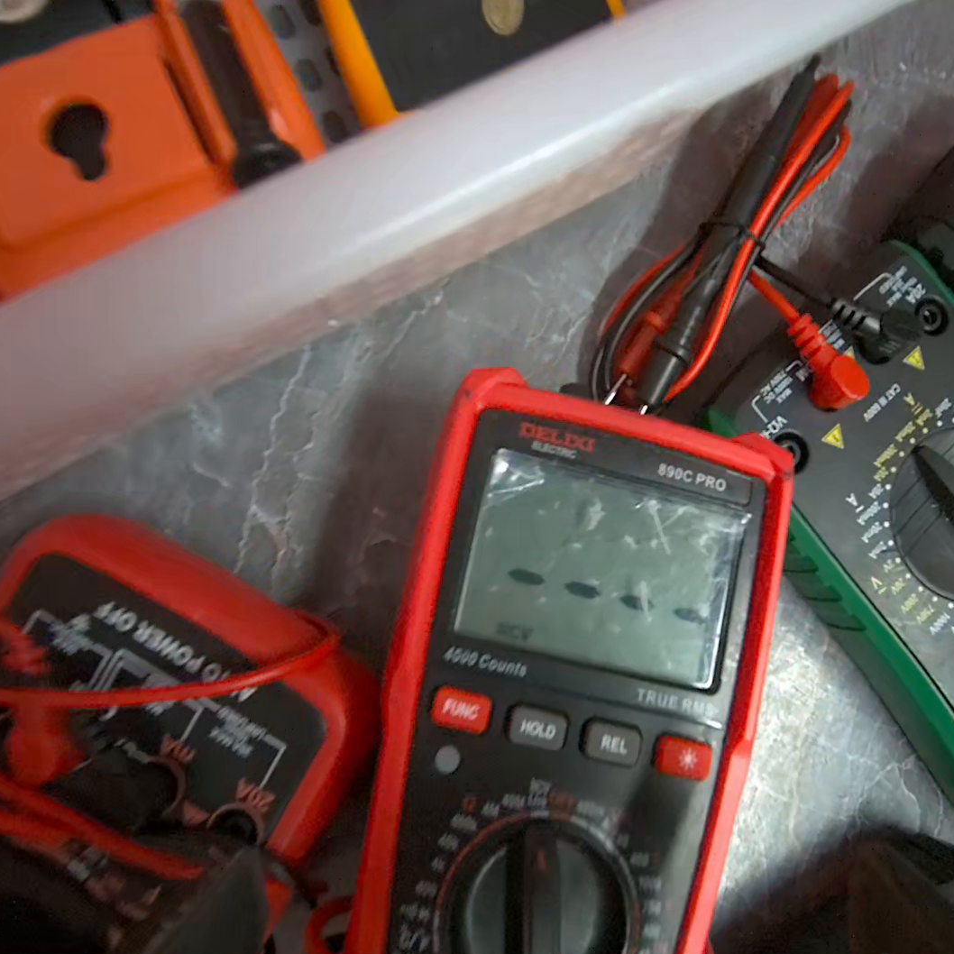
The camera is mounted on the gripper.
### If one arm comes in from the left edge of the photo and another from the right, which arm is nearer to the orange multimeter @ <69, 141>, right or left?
Left

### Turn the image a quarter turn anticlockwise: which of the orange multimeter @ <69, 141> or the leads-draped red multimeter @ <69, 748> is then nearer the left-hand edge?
The orange multimeter

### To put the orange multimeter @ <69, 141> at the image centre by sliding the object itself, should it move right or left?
Right

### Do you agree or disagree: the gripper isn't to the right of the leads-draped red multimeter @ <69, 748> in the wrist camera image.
Disagree

